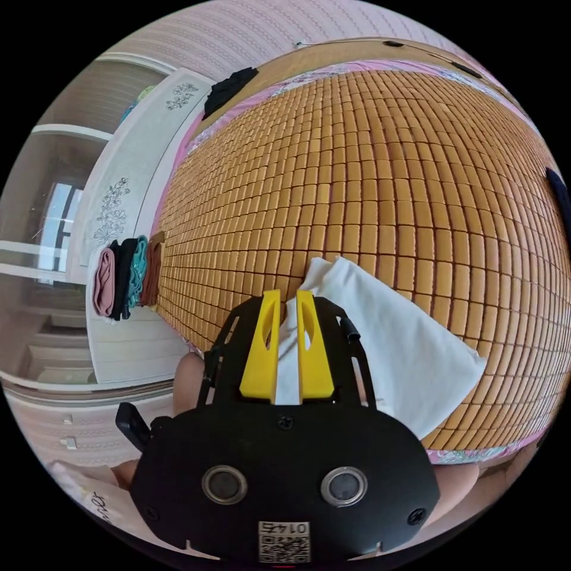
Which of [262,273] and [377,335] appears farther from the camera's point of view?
[262,273]

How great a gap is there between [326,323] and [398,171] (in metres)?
0.234

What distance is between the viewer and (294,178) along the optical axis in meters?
0.242

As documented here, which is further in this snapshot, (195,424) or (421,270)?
(421,270)

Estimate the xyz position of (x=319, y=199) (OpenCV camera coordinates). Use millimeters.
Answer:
(47, -134, 219)

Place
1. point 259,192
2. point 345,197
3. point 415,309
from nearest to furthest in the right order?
point 415,309 < point 345,197 < point 259,192

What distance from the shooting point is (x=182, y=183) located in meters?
0.541

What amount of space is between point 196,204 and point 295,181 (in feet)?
1.130

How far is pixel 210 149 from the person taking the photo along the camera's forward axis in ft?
1.496

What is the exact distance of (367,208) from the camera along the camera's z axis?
0.182 m

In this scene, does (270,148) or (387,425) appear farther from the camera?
(270,148)

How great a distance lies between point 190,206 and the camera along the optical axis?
0.446 m

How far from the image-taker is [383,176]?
17.1 cm

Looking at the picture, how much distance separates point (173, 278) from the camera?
1.488 feet

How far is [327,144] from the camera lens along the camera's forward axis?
21.5cm

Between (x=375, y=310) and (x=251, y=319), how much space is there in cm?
13.8

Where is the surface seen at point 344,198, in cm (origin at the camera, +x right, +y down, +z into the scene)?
(7.9, -12.8, 20.0)

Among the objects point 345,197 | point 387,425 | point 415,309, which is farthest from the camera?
point 345,197

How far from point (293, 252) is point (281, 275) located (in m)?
0.037

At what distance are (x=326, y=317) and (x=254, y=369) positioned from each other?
4.8 centimetres

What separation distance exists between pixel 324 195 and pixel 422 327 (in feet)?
0.686

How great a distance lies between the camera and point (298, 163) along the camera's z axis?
0.240 metres

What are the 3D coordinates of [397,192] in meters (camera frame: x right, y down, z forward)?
(0.140, -0.126, 0.162)
